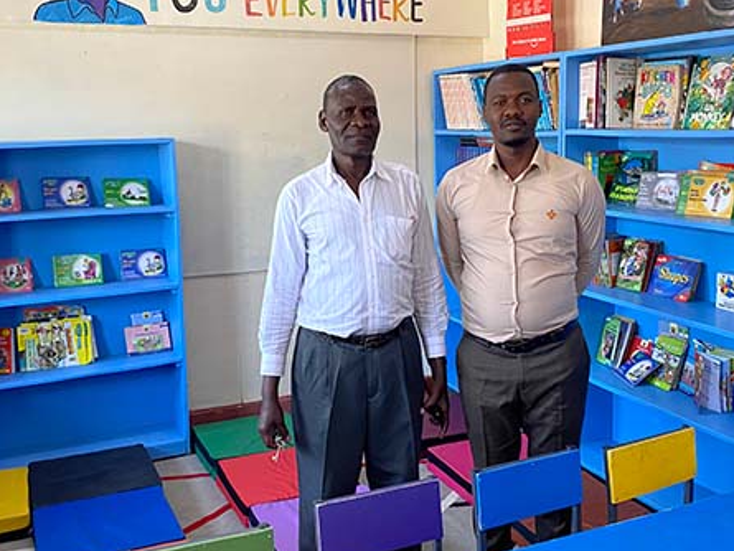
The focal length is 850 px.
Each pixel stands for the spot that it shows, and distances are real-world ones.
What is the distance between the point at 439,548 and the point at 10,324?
8.91 feet

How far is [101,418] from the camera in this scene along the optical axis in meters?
4.25

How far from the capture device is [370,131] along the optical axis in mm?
2389

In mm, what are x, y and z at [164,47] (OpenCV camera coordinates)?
(-987, -1112, 4163)

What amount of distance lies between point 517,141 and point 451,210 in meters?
0.30

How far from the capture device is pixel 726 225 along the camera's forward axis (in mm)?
3044

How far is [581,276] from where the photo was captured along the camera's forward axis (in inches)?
108

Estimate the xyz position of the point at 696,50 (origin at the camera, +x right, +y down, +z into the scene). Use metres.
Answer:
(1.32, -0.90, 3.39)

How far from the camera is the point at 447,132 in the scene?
467cm

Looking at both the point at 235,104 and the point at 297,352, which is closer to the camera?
the point at 297,352

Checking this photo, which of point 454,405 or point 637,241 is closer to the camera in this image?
point 637,241

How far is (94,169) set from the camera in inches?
160

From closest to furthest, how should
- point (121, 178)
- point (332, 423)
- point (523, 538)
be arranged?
point (332, 423)
point (523, 538)
point (121, 178)

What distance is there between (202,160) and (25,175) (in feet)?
2.75

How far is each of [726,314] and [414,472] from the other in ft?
4.88

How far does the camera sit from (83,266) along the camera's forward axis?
13.4 feet

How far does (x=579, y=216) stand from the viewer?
8.60 ft

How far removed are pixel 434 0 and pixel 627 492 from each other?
329 centimetres

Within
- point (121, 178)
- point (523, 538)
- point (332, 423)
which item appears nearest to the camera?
point (332, 423)

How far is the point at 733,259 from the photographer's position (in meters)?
3.30

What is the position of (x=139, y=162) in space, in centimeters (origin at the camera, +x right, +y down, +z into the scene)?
(-110, -55, 415)

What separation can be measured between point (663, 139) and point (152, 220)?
2416mm

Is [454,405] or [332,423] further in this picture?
[454,405]
